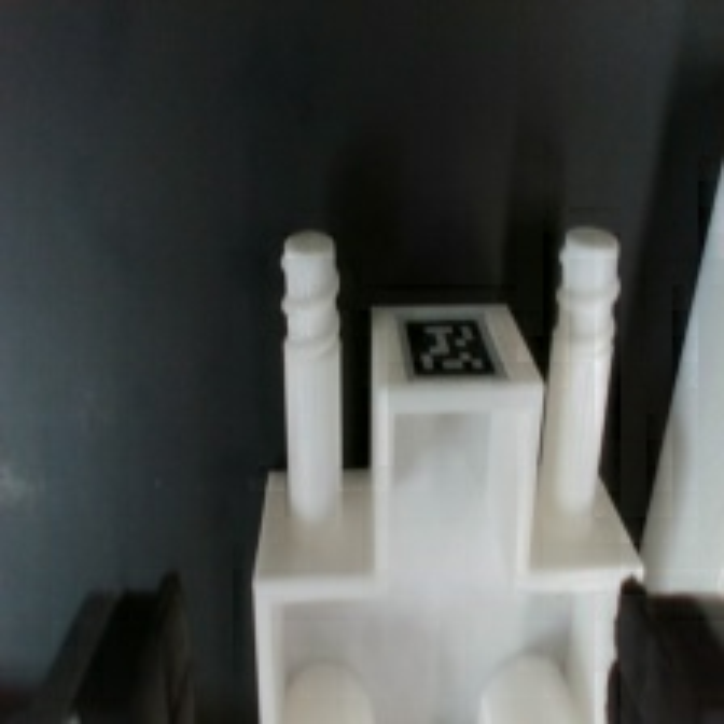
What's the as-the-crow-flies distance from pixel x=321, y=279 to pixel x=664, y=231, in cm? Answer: 9.8cm
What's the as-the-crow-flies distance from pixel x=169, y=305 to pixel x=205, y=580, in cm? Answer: 5.3cm
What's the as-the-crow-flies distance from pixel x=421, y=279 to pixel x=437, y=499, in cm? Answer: 4.1cm
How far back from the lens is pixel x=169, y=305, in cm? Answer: 14.3cm
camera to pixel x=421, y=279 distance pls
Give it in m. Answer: 0.144m
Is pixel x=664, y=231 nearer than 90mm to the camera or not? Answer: no
